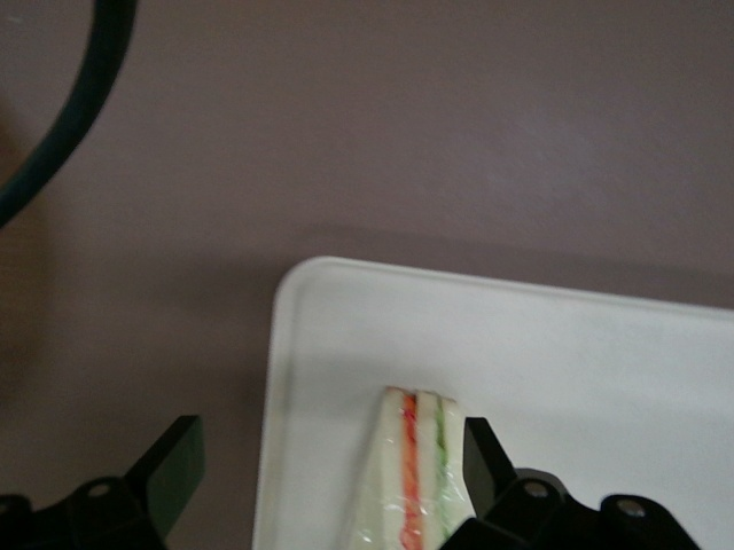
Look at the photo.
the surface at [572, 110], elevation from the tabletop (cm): 0.0
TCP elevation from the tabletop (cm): 12.2
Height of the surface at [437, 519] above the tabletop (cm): 6.3
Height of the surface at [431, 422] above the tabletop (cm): 1.9
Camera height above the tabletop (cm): 27.5
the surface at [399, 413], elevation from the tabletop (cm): 1.7
